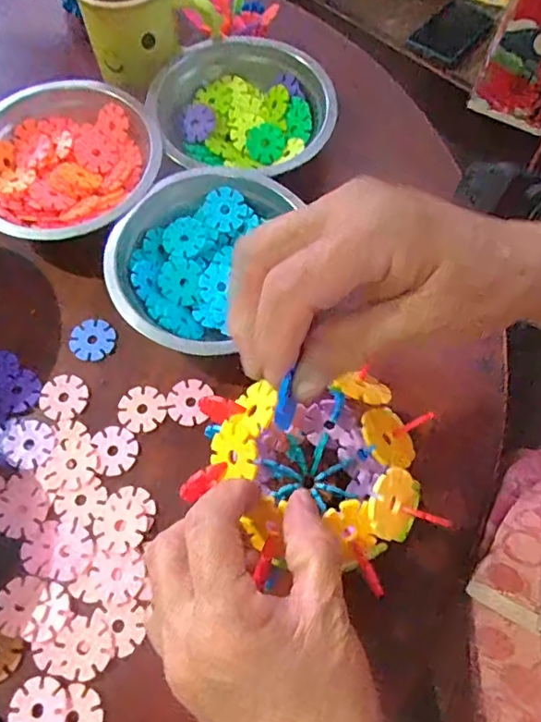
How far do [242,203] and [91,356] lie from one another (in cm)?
15.5

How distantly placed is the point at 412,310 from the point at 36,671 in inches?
11.31

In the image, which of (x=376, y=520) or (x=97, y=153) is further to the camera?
(x=97, y=153)

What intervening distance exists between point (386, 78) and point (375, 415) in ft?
1.174

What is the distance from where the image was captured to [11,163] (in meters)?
0.424

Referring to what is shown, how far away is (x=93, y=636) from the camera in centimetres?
31.2

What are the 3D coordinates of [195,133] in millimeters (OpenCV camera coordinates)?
(-61, -184, 444)

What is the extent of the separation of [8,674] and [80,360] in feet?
0.630

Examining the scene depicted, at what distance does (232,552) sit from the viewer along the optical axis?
0.202 metres

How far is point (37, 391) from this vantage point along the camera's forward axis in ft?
1.218

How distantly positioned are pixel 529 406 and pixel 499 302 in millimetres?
278

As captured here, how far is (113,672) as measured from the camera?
12.11 inches

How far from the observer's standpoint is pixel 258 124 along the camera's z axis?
44.8 centimetres

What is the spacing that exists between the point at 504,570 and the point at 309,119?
354mm

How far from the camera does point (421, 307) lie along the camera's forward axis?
7.45 inches

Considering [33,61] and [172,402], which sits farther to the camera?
[33,61]

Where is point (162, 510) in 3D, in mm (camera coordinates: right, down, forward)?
(-68, 94, 343)

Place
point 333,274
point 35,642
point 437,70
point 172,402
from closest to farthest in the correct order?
point 333,274, point 35,642, point 172,402, point 437,70

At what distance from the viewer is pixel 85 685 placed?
0.304m

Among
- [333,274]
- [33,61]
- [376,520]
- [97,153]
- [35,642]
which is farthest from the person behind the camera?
[33,61]

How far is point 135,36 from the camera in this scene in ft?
1.404

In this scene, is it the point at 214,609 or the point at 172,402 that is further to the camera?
the point at 172,402

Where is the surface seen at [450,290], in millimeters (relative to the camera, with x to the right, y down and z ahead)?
(62, -24, 188)
